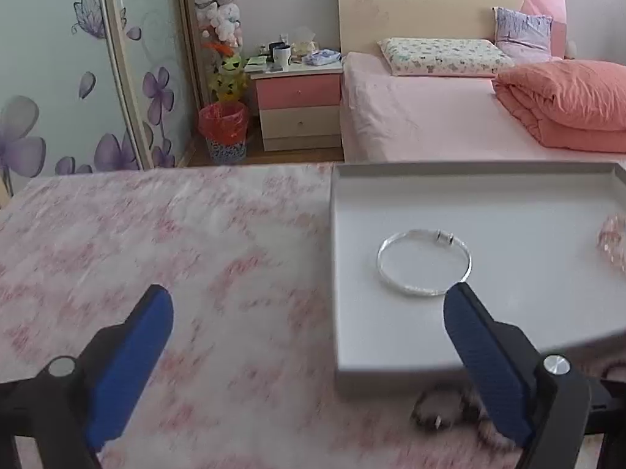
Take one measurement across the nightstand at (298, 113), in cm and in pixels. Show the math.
True size ≈ 46.2 cm
Endpoints: (294, 63), (301, 148)
Size in the image = √((301 − 294)² + (148 − 63)²) = 85 px
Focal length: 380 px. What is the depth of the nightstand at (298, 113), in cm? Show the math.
Distance from the camera = focal length × true size / size in the image = 380 × 46.2 / 85 = 206.5 cm
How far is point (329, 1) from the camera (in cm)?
196.4
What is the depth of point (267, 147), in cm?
205.7
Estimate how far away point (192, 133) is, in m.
2.125
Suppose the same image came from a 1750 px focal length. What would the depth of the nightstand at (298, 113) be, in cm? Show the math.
Distance from the camera = focal length × true size / size in the image = 1750 × 46.2 / 85 = 951.2 cm
